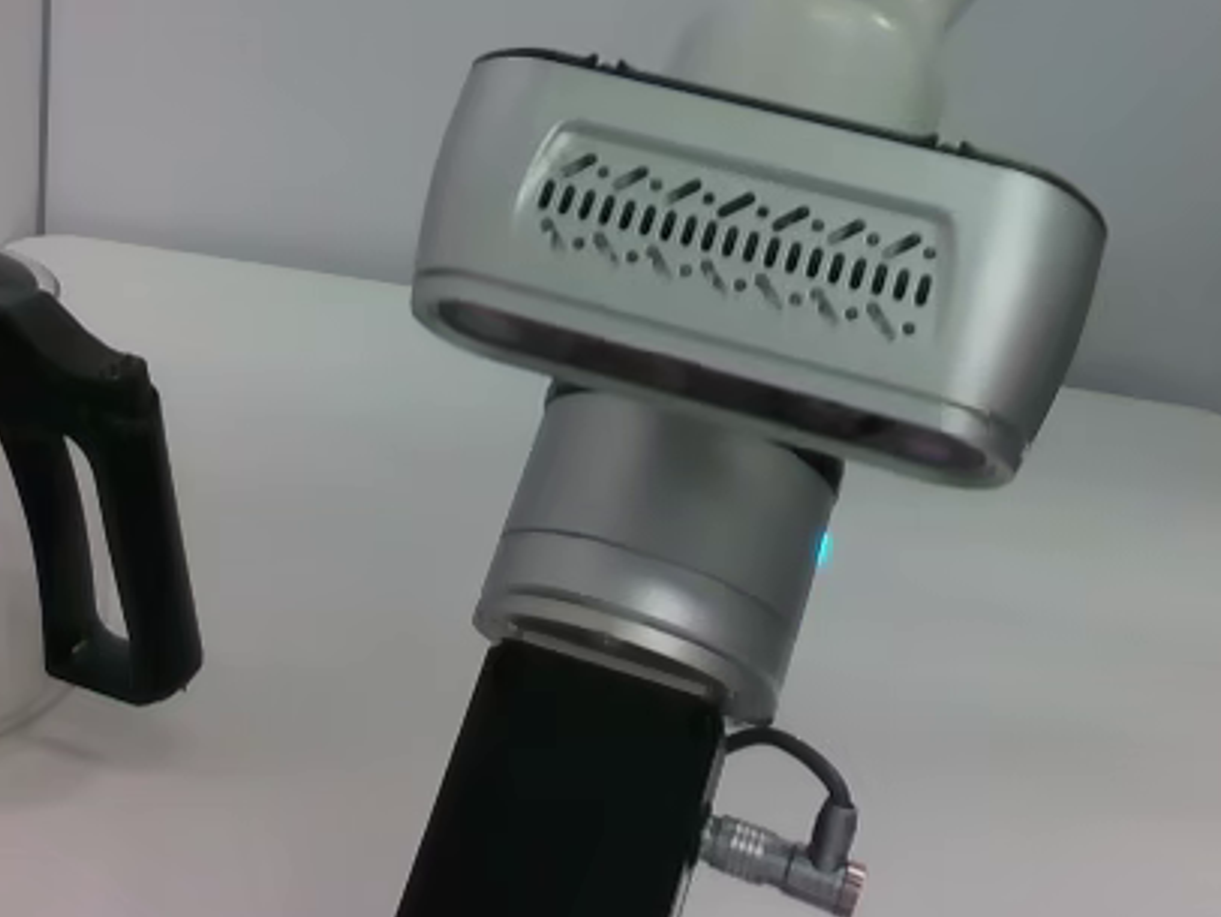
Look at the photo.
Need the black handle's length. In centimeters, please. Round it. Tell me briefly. 11 centimeters.
